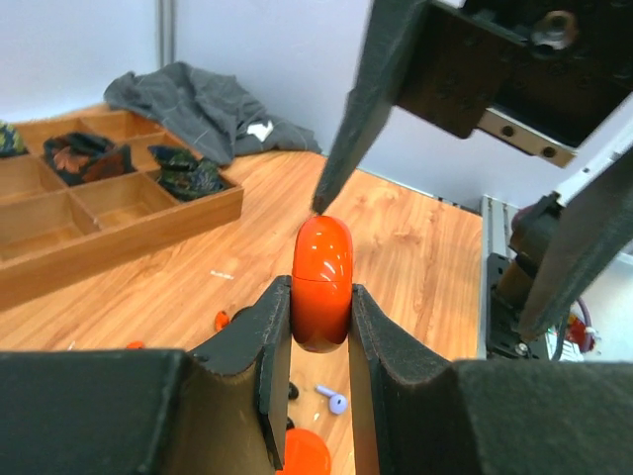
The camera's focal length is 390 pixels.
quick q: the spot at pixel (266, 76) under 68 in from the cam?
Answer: yep
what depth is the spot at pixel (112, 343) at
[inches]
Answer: Depth: 13.3 in.
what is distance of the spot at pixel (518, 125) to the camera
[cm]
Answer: Around 16.9 cm.
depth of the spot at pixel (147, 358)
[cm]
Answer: 3.4 cm, roughly.
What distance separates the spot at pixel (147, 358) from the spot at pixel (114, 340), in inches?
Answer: It's about 14.2 in.
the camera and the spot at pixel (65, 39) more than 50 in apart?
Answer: nope
